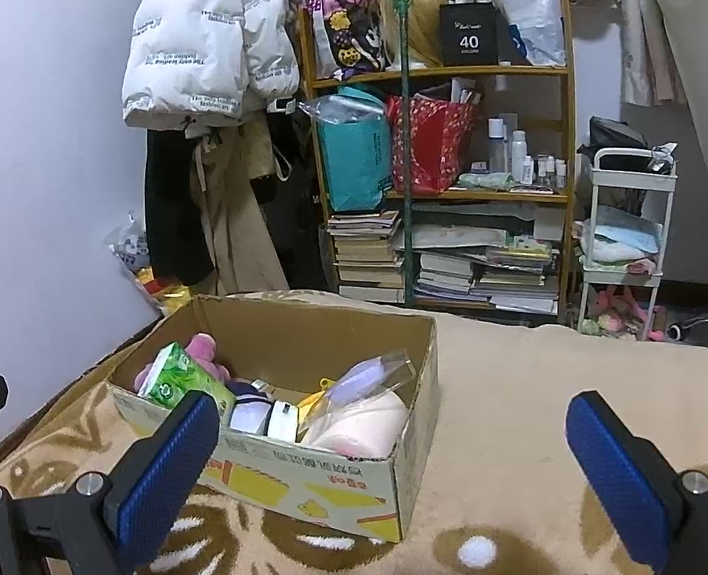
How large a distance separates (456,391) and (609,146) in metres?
0.65

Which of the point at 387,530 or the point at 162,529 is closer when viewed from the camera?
the point at 162,529

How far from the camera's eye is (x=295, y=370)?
40.2 cm

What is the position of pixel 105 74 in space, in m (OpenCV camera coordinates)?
(-0.807, -0.654, 1.014)

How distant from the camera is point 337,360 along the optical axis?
377 millimetres

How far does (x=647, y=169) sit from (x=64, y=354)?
1.62 metres

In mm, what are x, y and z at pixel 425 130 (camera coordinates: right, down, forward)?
(172, -391, 968)

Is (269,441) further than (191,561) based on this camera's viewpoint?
No

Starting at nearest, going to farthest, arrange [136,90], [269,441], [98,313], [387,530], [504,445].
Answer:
[269,441]
[387,530]
[504,445]
[136,90]
[98,313]

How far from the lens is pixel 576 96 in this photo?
3.300ft

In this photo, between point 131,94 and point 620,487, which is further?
point 131,94

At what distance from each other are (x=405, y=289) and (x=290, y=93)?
626mm

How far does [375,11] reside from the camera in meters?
0.94

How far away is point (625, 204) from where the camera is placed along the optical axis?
93.4cm

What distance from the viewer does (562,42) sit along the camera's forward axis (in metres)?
0.76

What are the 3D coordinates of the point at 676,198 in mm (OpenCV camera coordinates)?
(991, -273, 976)

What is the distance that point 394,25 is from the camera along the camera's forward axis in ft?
3.02

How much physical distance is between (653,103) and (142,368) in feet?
4.06

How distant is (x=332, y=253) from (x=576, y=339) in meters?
0.86

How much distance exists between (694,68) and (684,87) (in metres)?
0.13

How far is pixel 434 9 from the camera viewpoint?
862mm

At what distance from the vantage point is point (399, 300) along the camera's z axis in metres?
1.20

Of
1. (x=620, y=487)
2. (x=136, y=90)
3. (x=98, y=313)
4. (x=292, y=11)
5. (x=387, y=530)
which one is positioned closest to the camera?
(x=620, y=487)
